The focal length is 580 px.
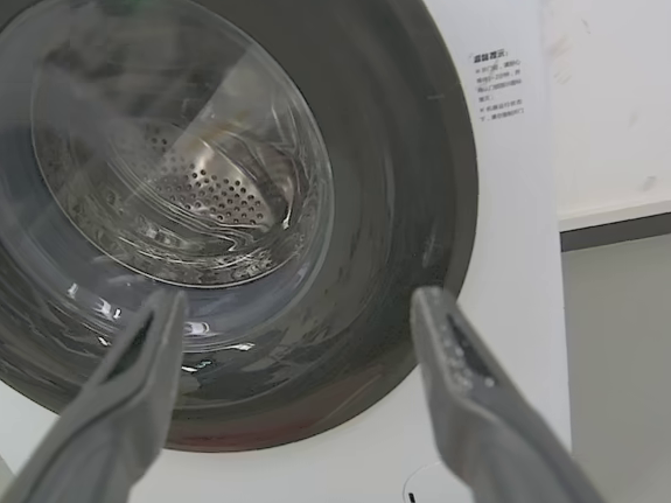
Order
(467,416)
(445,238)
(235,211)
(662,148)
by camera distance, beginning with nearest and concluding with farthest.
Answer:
1. (467,416)
2. (445,238)
3. (235,211)
4. (662,148)

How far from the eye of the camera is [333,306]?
0.47 meters

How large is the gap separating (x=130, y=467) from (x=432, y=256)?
0.35 m

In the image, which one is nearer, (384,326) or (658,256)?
(384,326)

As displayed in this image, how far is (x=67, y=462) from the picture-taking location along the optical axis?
0.07 m

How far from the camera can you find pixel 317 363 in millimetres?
480

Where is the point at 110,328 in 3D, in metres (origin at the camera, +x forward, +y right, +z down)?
(0.518, -0.210, 0.071)

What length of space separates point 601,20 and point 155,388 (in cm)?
101.4

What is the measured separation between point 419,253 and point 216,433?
10.29 inches

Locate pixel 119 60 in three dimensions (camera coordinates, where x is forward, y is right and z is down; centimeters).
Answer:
(42.7, -16.4, -14.6)

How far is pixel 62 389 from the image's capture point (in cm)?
51.7

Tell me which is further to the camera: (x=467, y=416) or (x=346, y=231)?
(x=346, y=231)

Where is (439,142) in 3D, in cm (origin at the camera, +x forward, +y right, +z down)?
(37.2, 6.4, -6.9)

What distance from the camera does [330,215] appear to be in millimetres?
445

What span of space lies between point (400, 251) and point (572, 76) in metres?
0.70

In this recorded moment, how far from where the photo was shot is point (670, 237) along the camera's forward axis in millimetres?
1110

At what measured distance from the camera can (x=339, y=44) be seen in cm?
35.9

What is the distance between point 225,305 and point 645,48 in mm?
807

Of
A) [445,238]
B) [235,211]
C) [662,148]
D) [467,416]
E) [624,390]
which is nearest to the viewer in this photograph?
[467,416]

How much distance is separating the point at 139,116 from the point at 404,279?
9.80 inches

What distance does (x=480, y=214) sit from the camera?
451 millimetres

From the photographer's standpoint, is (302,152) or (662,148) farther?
(662,148)

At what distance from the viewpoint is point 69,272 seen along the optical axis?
1.692ft
